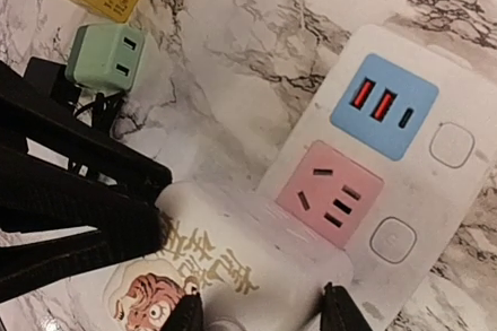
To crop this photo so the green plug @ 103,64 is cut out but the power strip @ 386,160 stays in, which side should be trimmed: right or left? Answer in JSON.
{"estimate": "left"}

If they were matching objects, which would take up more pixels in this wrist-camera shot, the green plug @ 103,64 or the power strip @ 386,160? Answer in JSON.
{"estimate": "the power strip"}

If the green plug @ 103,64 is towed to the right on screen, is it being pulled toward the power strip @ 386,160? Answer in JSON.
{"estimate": "yes"}

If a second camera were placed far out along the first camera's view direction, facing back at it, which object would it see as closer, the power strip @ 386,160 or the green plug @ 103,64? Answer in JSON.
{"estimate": "the green plug"}

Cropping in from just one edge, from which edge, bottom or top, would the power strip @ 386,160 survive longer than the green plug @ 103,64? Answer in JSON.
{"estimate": "top"}

